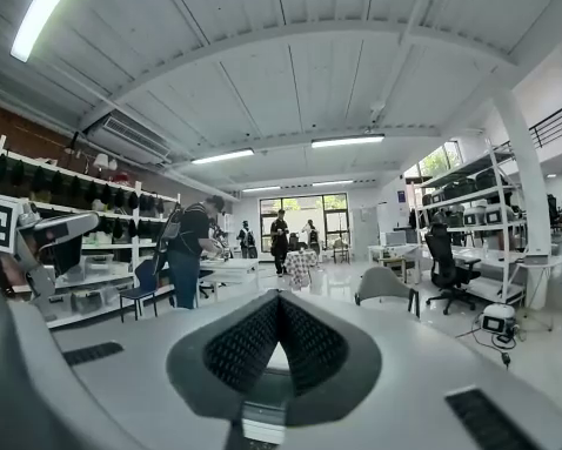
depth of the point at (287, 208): 486 cm.
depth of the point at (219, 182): 476 cm.
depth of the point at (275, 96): 199 cm.
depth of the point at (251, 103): 211 cm.
